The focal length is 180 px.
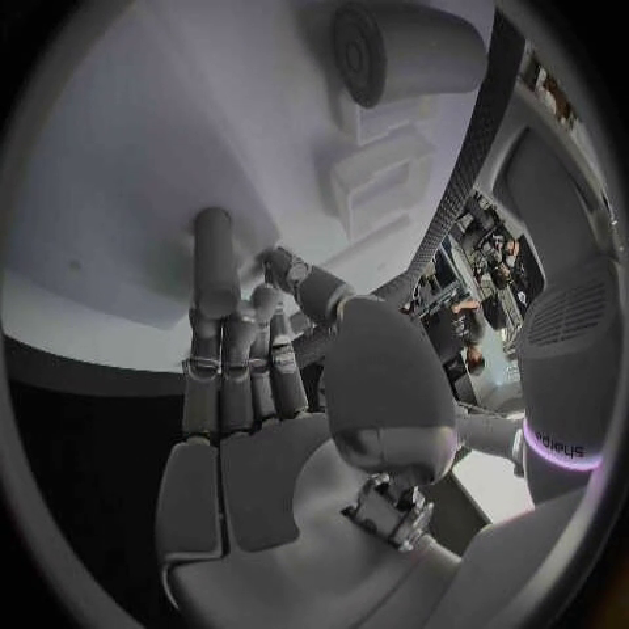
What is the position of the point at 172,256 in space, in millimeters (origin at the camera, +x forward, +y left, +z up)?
(71, 69, 23)

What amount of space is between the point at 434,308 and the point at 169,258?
1.674 metres

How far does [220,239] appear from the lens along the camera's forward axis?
0.060 metres

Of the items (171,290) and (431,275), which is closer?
(171,290)

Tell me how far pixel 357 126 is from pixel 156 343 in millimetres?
208

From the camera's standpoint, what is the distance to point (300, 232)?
120mm

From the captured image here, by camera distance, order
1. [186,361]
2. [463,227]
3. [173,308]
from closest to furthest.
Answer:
[173,308] < [186,361] < [463,227]

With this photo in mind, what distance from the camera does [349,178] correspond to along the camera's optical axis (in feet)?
0.273

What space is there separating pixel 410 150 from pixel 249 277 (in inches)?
5.21

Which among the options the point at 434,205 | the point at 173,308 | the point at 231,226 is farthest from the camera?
the point at 434,205

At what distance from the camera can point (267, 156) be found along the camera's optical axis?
0.226ft

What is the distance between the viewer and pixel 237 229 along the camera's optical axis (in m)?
0.080

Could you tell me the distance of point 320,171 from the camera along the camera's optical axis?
0.087 m

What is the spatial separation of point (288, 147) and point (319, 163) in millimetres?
20

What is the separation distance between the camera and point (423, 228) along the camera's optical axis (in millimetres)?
191

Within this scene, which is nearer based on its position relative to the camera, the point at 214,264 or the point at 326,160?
the point at 214,264

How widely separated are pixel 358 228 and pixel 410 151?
0.179 feet

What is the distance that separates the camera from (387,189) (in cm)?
11.4

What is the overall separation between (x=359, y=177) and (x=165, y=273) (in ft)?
0.369

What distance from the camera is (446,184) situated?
5.15 inches

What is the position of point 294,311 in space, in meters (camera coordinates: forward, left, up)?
(0.208, 0.019, 0.003)

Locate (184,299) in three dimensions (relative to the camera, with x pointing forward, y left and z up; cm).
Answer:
(9.9, 8.3, 0.8)
